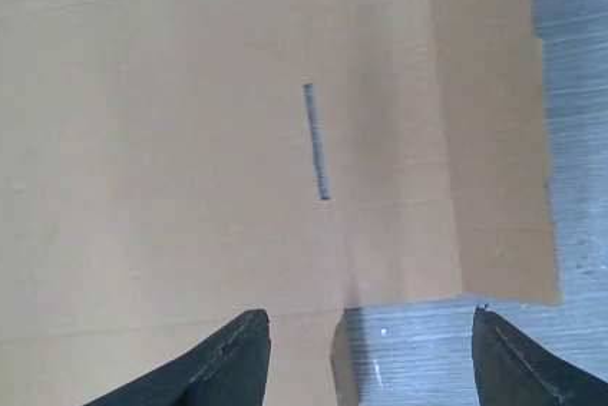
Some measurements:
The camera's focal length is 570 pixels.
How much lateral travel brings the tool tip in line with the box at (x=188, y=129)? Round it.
Left: 10 cm.

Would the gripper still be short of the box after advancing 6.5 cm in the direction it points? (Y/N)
Y.

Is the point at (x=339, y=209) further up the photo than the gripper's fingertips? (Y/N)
Y.

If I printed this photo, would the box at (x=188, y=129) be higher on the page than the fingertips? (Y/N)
Y.

